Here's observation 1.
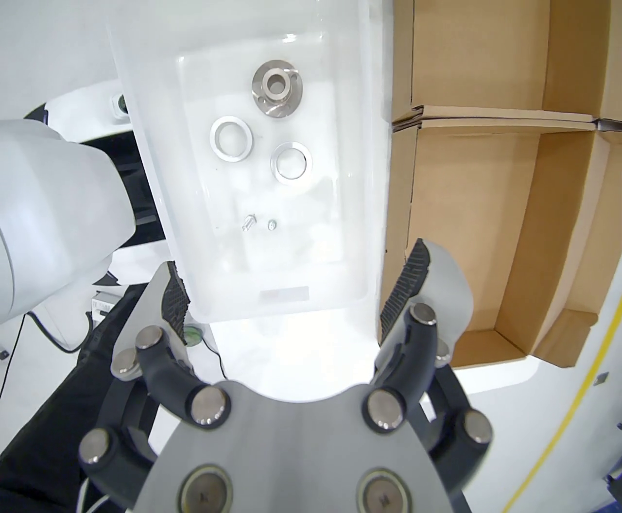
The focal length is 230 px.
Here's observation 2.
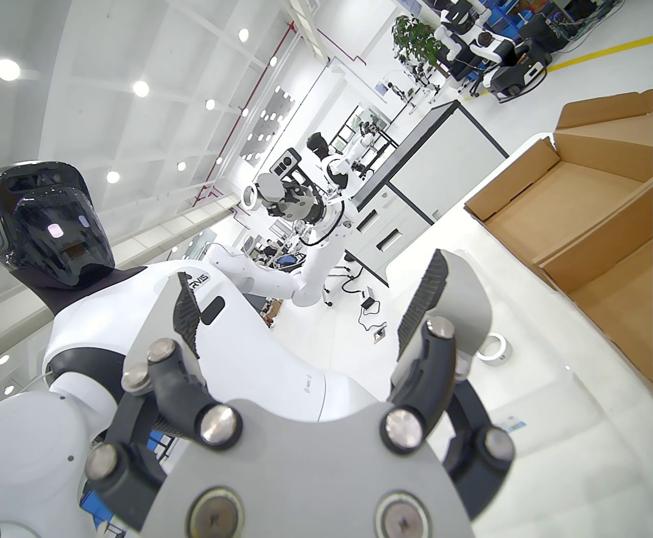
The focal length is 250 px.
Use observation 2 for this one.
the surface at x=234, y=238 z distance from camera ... 5906 mm
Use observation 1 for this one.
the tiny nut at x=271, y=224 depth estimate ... 310 mm
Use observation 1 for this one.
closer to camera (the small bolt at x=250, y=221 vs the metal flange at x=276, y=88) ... The metal flange
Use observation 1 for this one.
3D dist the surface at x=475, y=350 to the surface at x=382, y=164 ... 311 mm
